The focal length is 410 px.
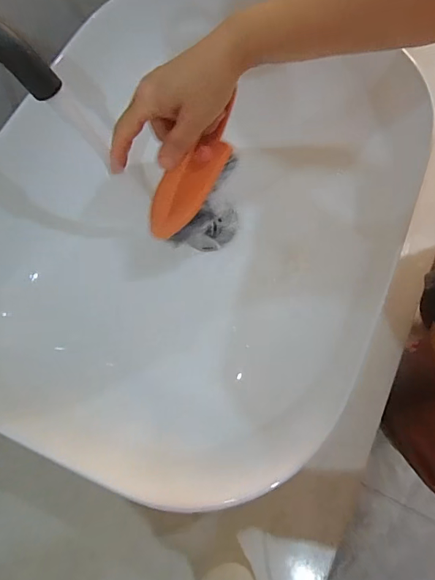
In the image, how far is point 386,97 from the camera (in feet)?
1.43

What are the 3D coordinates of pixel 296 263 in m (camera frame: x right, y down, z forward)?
(0.092, -0.034, 0.458)

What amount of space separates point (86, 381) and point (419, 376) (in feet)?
1.20

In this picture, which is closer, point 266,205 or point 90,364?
point 90,364

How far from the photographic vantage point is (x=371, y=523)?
1113 mm

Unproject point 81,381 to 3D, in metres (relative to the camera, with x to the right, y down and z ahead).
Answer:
(-0.120, 0.077, 0.409)

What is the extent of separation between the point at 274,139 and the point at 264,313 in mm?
221

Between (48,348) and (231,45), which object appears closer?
(231,45)

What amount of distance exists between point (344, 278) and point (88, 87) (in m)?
0.38

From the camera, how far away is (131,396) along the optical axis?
0.41 meters

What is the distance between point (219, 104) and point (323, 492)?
40.5 cm

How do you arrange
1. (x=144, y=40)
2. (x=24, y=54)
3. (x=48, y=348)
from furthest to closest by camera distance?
(x=144, y=40) → (x=48, y=348) → (x=24, y=54)

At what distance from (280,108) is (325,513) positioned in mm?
461

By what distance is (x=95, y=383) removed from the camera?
1.348 ft

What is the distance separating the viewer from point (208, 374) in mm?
429

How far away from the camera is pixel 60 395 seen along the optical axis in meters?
0.40

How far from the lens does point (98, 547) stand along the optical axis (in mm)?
464

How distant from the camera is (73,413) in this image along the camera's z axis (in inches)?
15.17

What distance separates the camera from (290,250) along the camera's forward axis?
1.522ft

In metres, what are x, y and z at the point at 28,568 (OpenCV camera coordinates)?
(-0.175, 0.257, 0.465)

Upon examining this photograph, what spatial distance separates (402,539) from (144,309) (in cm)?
100.7

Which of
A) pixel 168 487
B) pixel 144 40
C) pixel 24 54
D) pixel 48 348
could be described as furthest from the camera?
pixel 144 40
